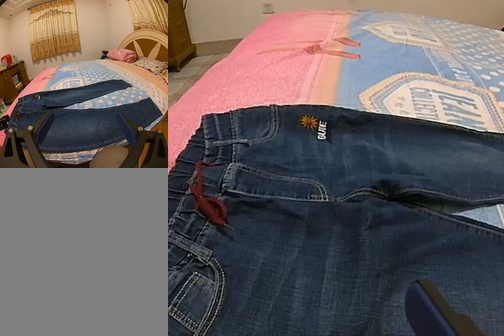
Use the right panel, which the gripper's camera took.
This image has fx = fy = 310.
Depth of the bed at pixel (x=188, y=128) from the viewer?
47.5 centimeters
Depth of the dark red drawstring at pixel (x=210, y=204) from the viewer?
32.3 centimeters
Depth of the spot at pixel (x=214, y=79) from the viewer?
64.6 centimeters
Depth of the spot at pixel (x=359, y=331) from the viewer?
24.2 centimeters
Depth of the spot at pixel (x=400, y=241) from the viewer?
31.0 centimeters
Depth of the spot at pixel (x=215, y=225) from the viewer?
31.5 centimeters
